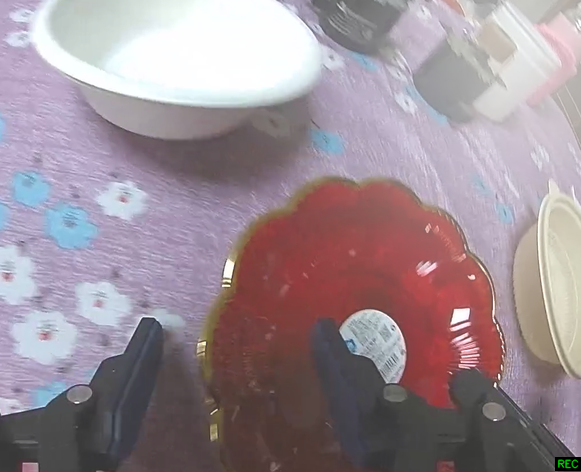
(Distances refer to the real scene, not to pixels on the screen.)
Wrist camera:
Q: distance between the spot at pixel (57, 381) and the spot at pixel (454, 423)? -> 13cm.
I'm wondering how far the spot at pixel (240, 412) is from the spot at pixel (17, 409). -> 9cm.
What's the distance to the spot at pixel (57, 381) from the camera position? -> 10cm.
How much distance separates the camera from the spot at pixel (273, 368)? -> 13cm.
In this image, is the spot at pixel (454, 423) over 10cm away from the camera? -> No.
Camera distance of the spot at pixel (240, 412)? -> 11cm.
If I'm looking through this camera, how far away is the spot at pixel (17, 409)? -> 9cm.
